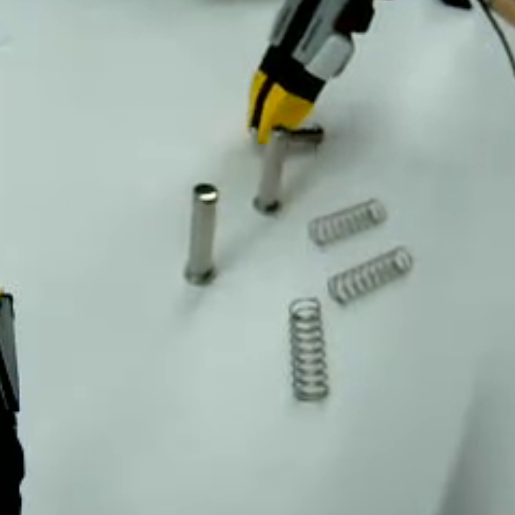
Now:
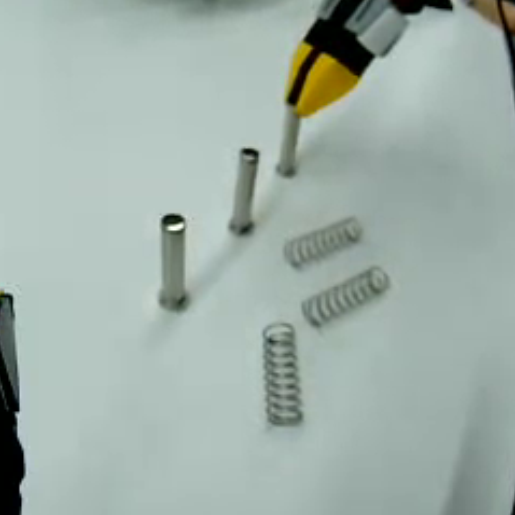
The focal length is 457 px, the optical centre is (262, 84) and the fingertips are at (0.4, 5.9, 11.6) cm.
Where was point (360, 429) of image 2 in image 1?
[384, 406]
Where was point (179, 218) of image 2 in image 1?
[211, 188]
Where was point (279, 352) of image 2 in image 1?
[304, 327]
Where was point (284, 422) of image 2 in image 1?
[310, 398]
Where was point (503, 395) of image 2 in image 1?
[509, 380]
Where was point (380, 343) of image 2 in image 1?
[400, 323]
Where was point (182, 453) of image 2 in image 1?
[205, 428]
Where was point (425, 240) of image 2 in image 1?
[444, 224]
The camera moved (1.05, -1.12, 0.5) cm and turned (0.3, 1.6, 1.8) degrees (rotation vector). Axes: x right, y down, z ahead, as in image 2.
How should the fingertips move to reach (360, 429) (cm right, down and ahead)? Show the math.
Same point in image 1: (384, 406)
Lens distortion: too large to triangulate
Depth by eye ≈ 16.0 cm
Right of the camera ≈ 4.4 cm
Down from the camera ≈ 15.6 cm
Offset = (right, down, depth) - fingertips = (4.4, 15.6, 16.0) - (0.4, 5.9, 11.6) = (4.0, 9.7, 4.4) cm
Between the fingers? no
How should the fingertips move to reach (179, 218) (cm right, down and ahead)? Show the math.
Same point in image 1: (211, 188)
Lens distortion: too large to triangulate
Depth by eye ≈ 20.1 cm
Right of the camera ≈ -3.8 cm
Down from the camera ≈ 6.2 cm
Offset = (right, down, depth) - fingertips = (-3.8, 6.2, 20.1) - (0.4, 5.9, 11.6) = (-4.2, 0.3, 8.5) cm
Between the fingers? no
